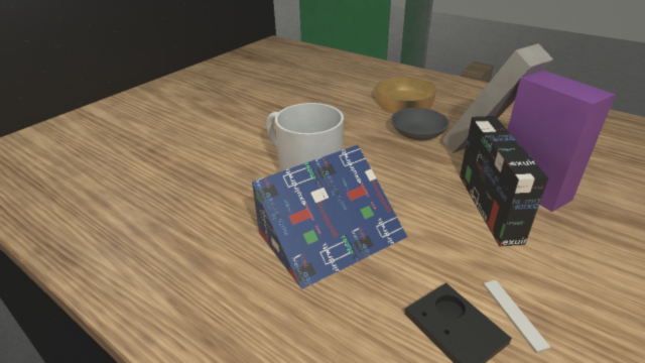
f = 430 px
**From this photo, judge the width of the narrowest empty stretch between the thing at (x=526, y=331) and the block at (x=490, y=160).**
Approx. 5.4 cm.

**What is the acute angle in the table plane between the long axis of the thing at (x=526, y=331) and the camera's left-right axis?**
Approx. 74°.

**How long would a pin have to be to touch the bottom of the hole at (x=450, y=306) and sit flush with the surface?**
Approx. 0.8 cm.

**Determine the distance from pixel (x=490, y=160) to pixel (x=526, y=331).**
Approx. 18.4 cm.

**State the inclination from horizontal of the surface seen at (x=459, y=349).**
Approx. 0°.

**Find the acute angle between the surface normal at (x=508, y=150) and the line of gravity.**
Approx. 0°.

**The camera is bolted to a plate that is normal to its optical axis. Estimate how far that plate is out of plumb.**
Approx. 35°.

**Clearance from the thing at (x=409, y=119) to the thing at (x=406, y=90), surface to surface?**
Approx. 1.7 cm.

